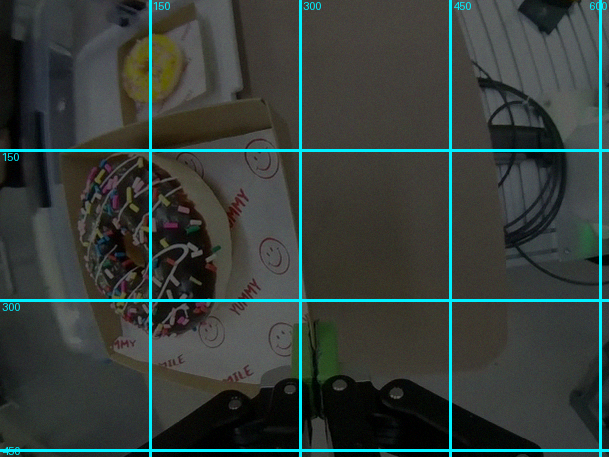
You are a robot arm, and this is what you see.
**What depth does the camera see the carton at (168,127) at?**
15.5 cm

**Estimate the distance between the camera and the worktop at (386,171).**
36.5 cm

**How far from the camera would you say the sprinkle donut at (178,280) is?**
14.8 cm

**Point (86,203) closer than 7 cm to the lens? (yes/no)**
no

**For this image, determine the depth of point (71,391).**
220.6 cm

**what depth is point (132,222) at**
14.9 cm

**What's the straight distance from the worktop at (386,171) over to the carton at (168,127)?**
25.7 cm

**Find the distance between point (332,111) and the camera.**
37.3 cm

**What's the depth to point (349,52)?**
35.7 cm

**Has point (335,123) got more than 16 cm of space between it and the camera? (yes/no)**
yes

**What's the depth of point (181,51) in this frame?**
40.2 cm

